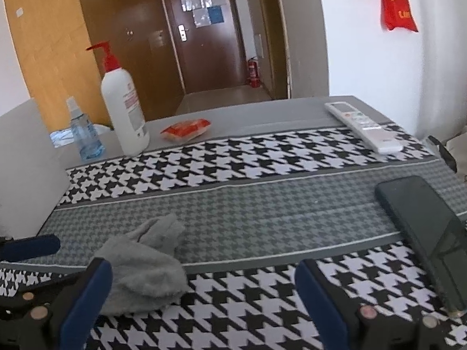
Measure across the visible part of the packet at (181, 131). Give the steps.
Actual span: about 8.8 cm
Opposite edges: (162, 138), (210, 122)
Apparent span = sqrt((210 - 162)^2 + (138 - 122)^2) = 51 px
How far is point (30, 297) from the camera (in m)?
0.11
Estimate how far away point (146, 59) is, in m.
2.08
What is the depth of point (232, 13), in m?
2.92
